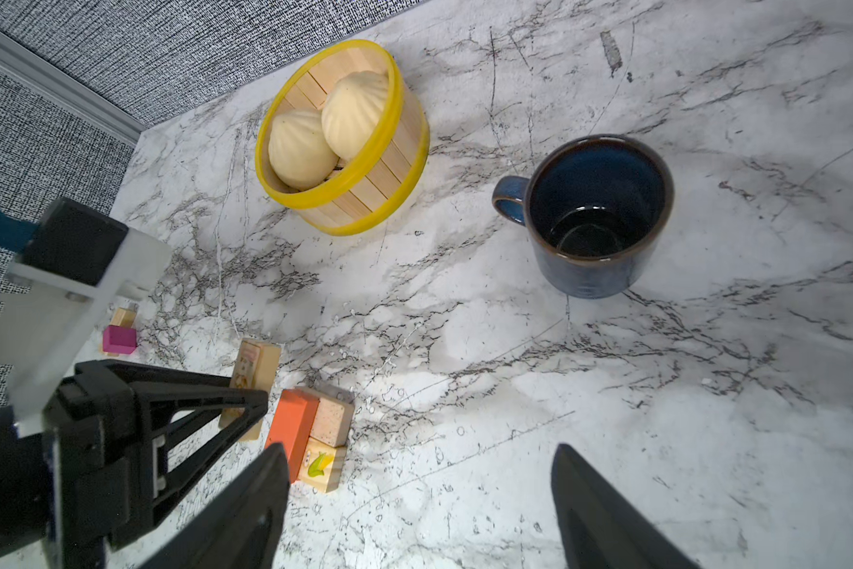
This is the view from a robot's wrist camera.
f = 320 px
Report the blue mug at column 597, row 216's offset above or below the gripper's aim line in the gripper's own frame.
The TCP, moving up or down in the gripper's frame to center on the blue mug at column 597, row 216, needs to go 1.1 inches up.
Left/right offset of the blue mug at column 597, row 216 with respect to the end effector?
From here, 4.6 inches to the right.
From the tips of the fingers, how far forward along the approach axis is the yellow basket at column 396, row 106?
9.1 inches more.
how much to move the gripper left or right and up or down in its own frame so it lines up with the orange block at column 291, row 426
Go 3.9 inches to the left and 4.8 inches down.
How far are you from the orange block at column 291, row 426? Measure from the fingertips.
Around 7.7 inches to the orange block at column 291, row 426.
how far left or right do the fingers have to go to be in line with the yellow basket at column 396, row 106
That's 0.6 inches to the left.
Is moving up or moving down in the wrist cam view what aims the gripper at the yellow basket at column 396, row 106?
It's up.
